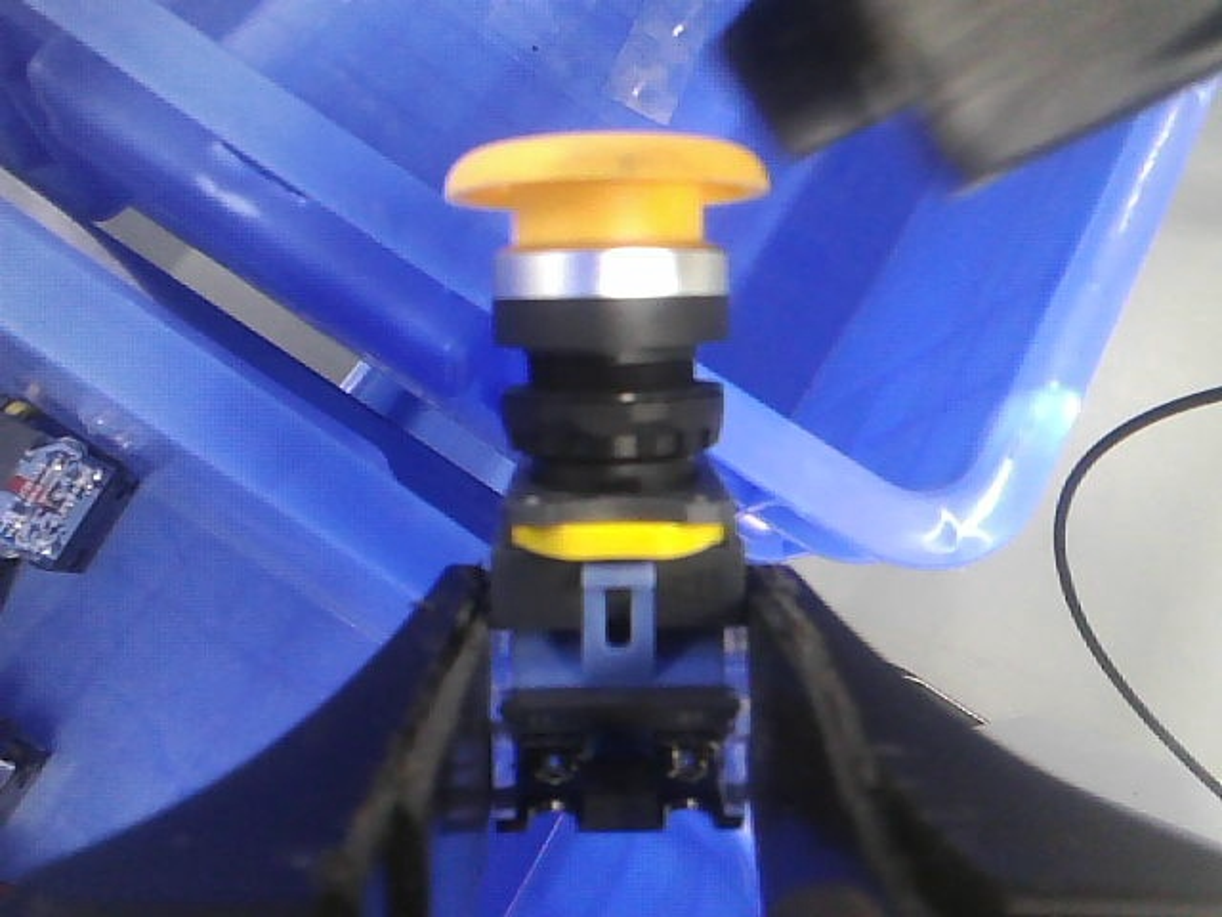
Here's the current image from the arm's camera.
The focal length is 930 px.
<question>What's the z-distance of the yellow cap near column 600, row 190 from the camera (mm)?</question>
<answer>102 millimetres</answer>
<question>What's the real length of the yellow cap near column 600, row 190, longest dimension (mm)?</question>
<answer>37 millimetres</answer>
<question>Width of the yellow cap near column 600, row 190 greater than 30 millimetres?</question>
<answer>no</answer>
